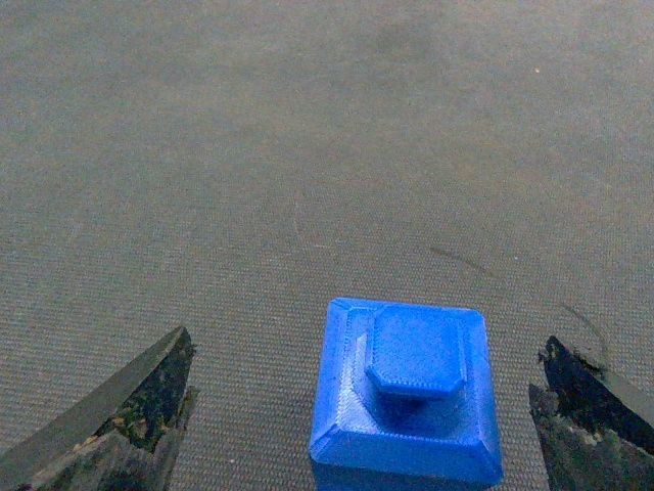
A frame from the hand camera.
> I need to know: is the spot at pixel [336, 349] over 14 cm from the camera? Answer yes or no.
no
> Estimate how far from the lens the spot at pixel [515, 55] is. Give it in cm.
roughly 41.2 cm
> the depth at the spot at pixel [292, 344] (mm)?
roughly 192 mm
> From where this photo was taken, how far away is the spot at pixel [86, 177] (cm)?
roughly 27.4 cm
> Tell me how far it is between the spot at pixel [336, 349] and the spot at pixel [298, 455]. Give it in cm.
roughly 9.2 cm
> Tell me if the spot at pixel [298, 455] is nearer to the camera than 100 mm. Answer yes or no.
no
